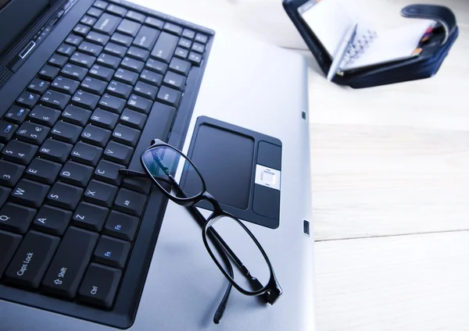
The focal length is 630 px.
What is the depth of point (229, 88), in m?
0.52
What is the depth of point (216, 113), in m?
0.50
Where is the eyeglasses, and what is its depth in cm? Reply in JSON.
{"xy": [214, 228], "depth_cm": 42.7}
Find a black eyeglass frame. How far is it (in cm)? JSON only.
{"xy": [213, 217], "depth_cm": 41.6}
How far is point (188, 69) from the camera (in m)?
0.51
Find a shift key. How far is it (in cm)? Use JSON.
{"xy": [69, 262], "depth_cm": 37.8}
